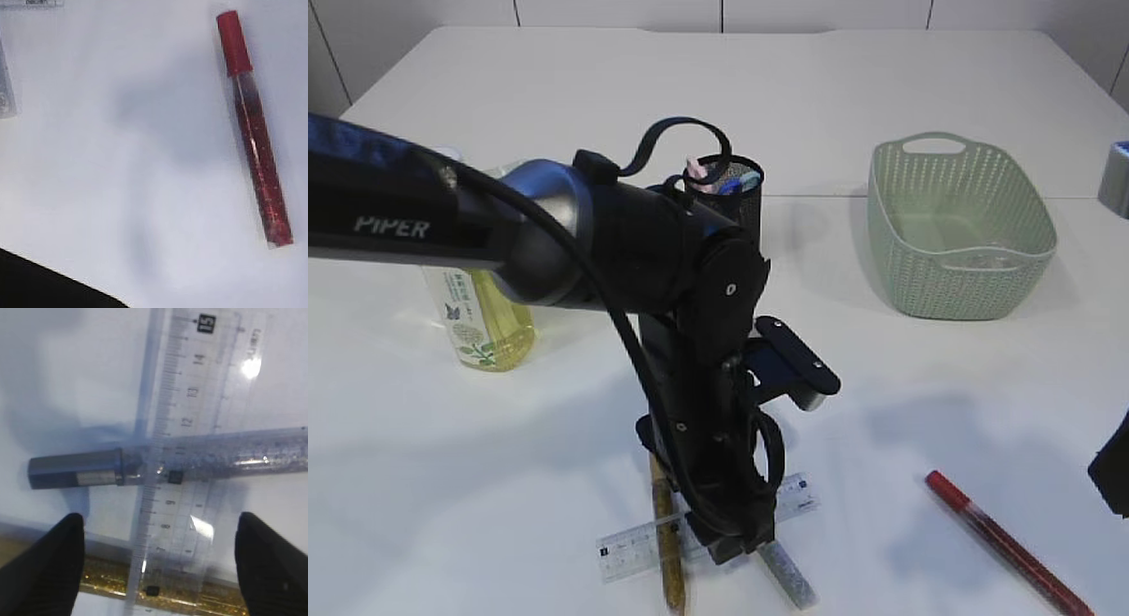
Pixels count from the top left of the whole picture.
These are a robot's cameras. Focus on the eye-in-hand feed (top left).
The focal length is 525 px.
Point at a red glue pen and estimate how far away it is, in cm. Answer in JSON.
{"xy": [255, 134], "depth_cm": 28.6}
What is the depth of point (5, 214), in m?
0.323
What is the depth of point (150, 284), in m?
0.316
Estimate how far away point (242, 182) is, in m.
0.301
